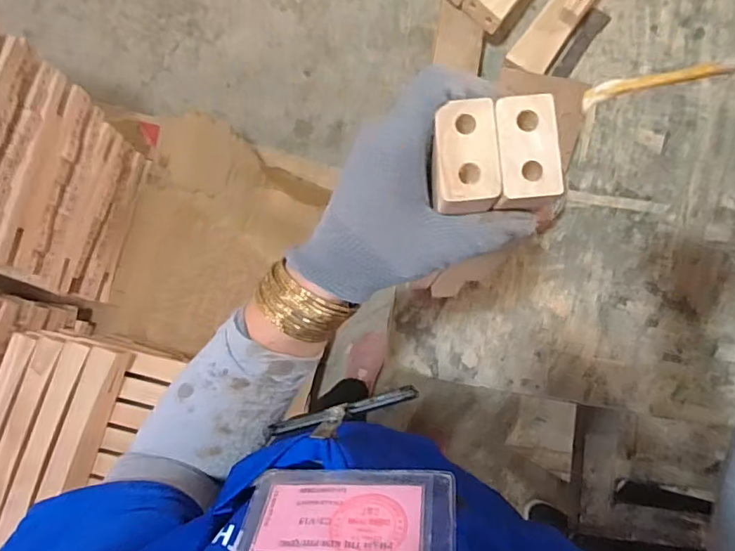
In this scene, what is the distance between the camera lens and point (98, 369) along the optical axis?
927mm

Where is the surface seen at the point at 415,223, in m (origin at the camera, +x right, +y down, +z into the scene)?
(0.024, -0.025, 0.263)

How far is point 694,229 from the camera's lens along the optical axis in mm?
606

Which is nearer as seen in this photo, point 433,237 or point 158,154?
point 433,237

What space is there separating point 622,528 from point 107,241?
4.115 ft

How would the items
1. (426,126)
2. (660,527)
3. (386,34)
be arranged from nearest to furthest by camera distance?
(426,126), (660,527), (386,34)

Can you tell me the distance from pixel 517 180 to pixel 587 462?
0.488m

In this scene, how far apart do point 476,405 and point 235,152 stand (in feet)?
2.930

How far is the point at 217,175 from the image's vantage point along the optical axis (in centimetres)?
135.4

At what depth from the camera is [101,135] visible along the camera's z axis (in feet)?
3.909

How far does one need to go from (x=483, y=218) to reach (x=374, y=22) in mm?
1477

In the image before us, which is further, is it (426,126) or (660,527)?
(660,527)

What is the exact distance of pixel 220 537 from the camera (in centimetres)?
23.5

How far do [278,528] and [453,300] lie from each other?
411 mm

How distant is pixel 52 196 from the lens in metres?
1.099

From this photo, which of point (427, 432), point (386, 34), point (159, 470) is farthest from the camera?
point (386, 34)

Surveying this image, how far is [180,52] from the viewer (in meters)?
1.614

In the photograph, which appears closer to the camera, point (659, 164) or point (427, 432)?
point (659, 164)

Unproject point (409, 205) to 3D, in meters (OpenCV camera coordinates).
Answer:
(0.021, -0.034, 0.263)

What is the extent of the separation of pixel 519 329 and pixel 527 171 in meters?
0.386

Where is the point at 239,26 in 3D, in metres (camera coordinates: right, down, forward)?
(-0.369, -0.718, 1.596)

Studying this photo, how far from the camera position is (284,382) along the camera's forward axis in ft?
1.102

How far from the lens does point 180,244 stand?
1.372m
